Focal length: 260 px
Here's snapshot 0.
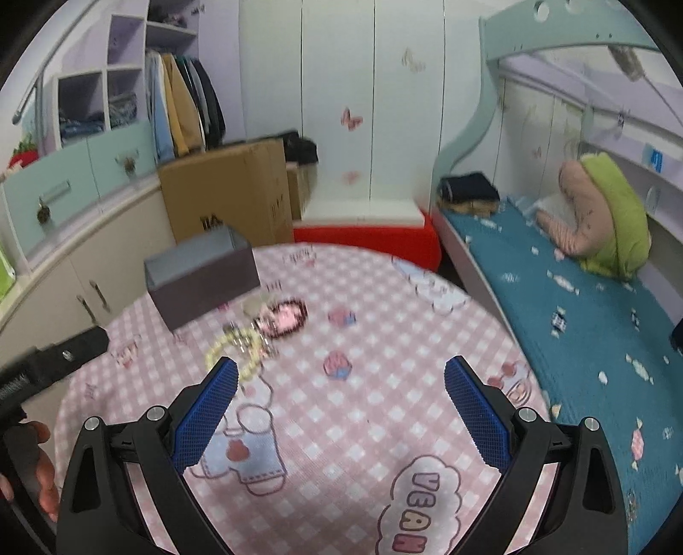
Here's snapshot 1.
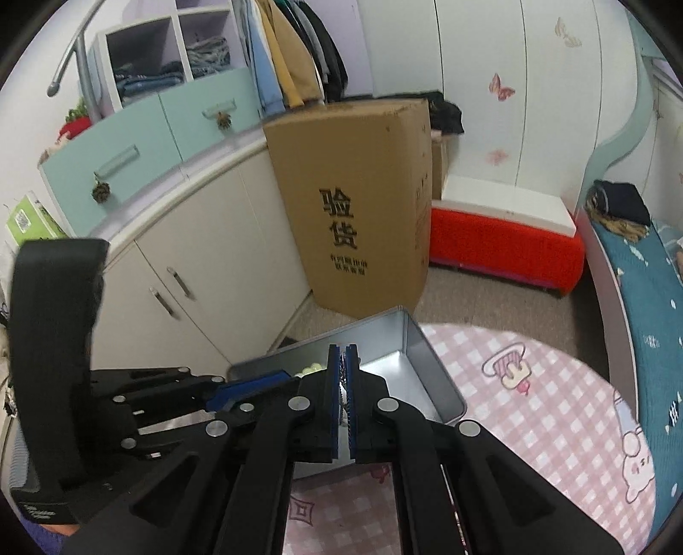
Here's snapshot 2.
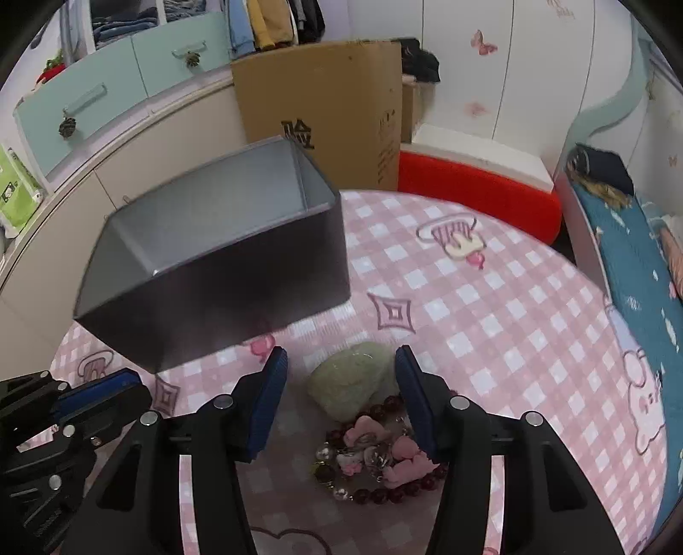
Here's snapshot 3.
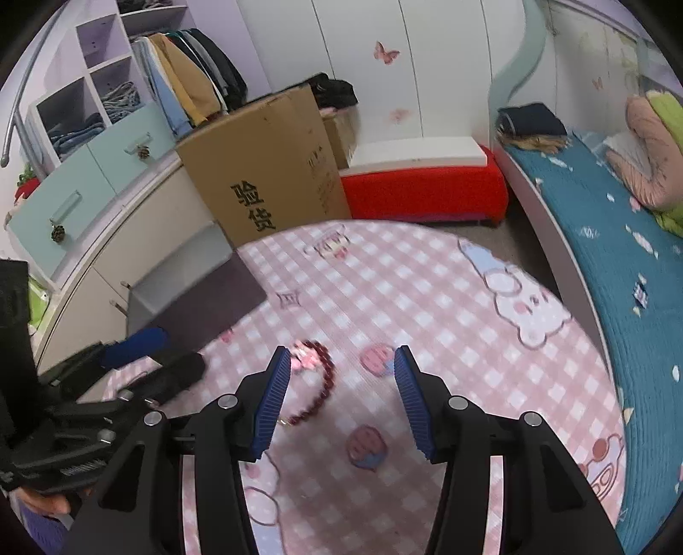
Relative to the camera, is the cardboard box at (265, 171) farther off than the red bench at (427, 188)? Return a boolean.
False
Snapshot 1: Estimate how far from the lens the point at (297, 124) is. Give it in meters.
0.628 meters.
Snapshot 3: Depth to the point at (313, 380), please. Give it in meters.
0.197 meters.
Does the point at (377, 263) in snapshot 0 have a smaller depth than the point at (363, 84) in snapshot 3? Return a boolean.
True
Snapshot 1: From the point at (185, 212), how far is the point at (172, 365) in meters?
0.427 meters.
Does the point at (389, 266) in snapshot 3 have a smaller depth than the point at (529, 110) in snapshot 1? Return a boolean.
True
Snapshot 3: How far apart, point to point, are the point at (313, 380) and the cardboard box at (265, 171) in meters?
0.749 meters.
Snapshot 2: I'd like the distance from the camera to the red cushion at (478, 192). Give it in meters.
0.940 meters.
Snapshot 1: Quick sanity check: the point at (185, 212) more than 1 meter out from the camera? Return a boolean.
False
